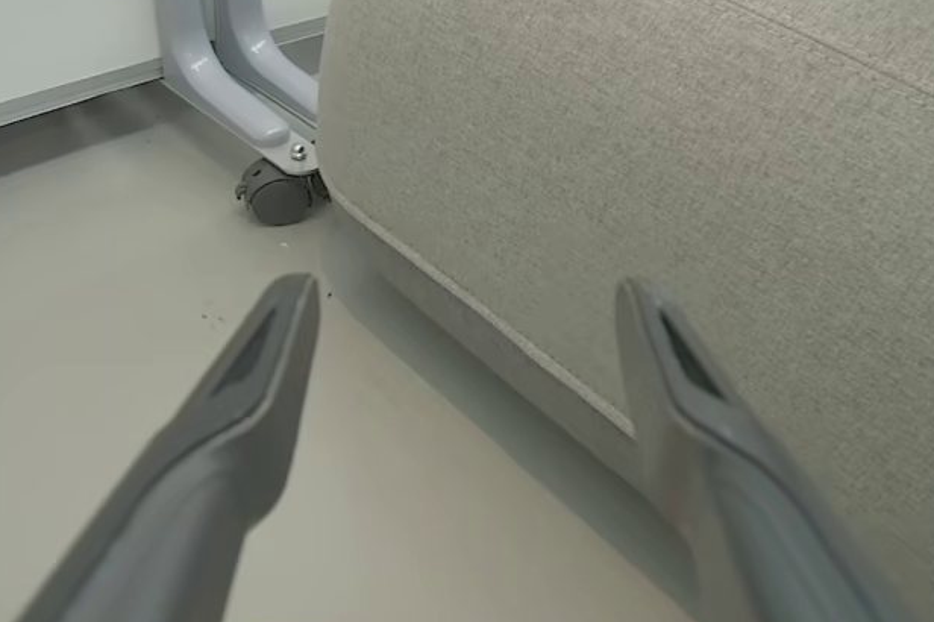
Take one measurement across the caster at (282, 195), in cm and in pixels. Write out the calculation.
Physical size ≈ 6.5 cm
Opposite edges: (251, 164), (305, 218)
Size in the image = sqrt((305 - 251)^2 + (218 - 164)^2) = 76 px
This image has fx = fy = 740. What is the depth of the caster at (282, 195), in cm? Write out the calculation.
Distance from the camera = focal length * physical size / size in the image = 740 * 6.5 / 76 = 63.3 cm
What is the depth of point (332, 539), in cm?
44.6
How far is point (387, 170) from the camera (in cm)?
45.6
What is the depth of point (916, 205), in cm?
26.8
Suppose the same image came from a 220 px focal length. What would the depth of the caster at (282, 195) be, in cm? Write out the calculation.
Distance from the camera = focal length * physical size / size in the image = 220 * 6.5 / 76 = 18.8 cm
